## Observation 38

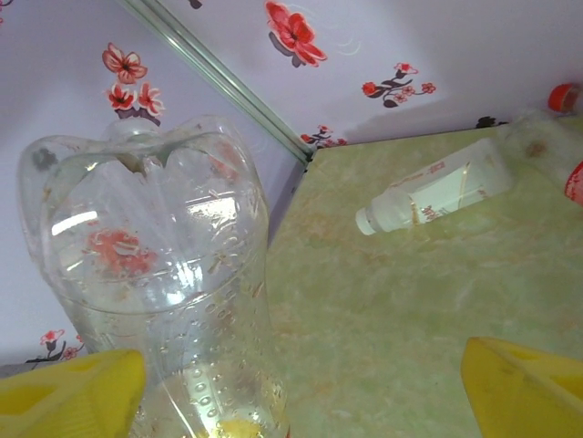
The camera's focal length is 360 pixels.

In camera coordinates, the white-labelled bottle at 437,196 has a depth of 17 inches.
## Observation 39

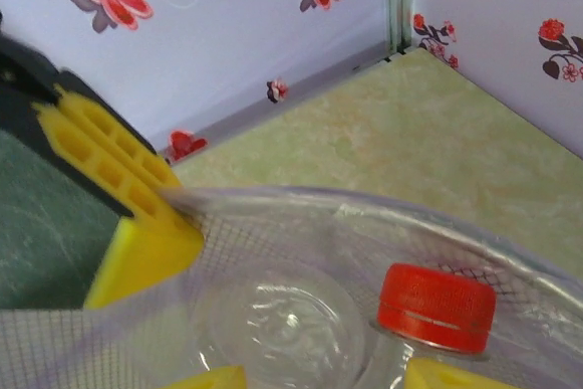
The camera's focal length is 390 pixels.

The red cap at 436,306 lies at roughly 4 inches from the camera.
